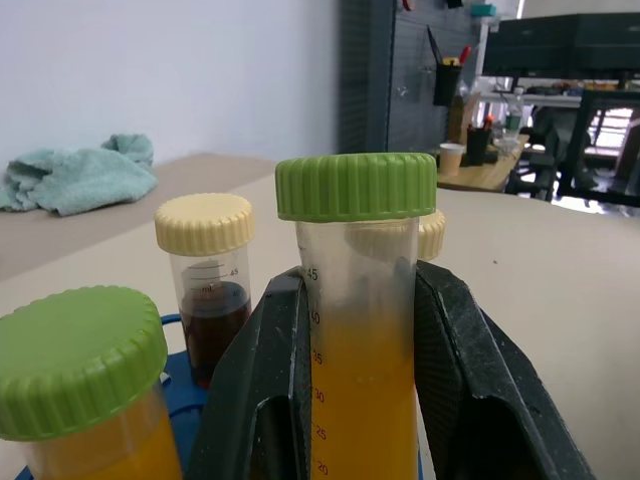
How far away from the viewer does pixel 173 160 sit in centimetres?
70.1

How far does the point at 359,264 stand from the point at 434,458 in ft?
0.12

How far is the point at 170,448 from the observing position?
0.10m

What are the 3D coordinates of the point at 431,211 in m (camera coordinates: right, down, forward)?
(0.022, -0.006, 0.080)

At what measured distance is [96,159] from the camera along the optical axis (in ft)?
1.68

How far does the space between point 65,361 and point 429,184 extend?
0.08 metres

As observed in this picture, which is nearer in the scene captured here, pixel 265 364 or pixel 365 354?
pixel 265 364

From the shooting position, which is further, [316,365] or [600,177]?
[600,177]

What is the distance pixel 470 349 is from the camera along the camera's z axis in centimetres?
6.3

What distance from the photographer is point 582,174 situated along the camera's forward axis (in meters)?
1.23

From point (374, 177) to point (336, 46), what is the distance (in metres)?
1.13

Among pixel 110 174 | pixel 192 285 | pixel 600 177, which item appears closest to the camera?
pixel 192 285

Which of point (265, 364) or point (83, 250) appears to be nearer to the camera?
point (265, 364)

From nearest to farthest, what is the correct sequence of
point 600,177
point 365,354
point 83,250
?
1. point 365,354
2. point 83,250
3. point 600,177

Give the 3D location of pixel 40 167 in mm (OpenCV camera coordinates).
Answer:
(-341, -89, 480)

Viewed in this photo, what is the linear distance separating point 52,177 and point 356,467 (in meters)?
0.54

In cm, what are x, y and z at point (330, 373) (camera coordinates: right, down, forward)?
(0.2, 2.9, 8.7)

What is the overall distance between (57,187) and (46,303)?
0.47 m

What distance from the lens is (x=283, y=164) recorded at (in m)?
0.08

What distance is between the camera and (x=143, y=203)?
1.661 ft

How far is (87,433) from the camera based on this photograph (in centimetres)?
8.3

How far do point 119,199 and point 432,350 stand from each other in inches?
19.89

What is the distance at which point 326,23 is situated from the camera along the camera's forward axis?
101.1 cm
